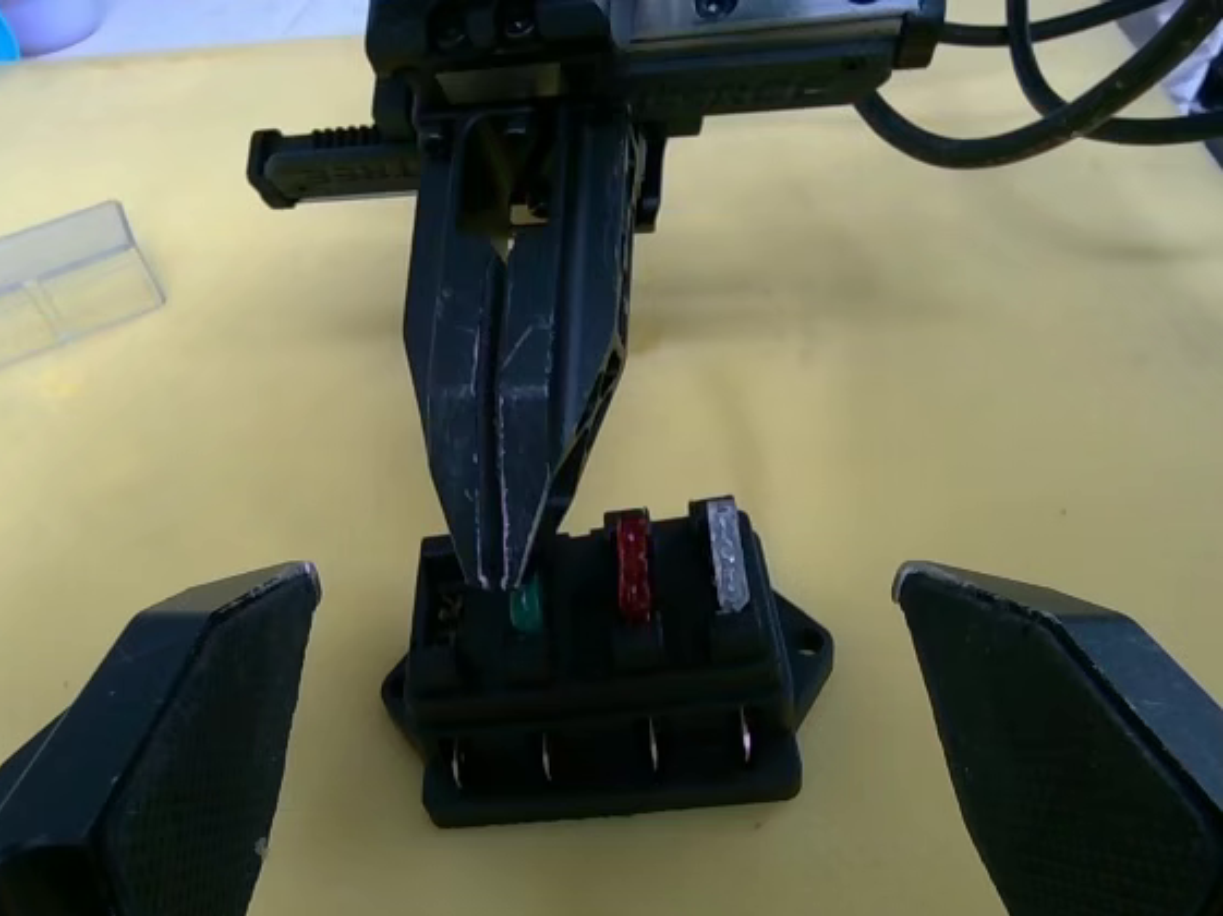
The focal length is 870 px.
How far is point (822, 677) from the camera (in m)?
0.153
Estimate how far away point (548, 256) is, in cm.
12.7
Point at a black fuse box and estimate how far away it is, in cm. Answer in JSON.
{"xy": [600, 698], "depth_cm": 13.6}
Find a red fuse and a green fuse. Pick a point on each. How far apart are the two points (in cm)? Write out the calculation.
Red fuse: at (633, 563), depth ≈ 13.7 cm
Green fuse: at (526, 609), depth ≈ 13.9 cm
Offset in the image plane ≈ 1.9 cm
Depth offset = 13.9 − 13.7 = 0.2 cm
Total distance = √(offset in the image plane² + depth offset²) = √(1.9² + 0.2²) = 1.9 cm
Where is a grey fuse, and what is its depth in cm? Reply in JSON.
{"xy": [722, 559], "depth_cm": 13.8}
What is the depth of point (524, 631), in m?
0.140
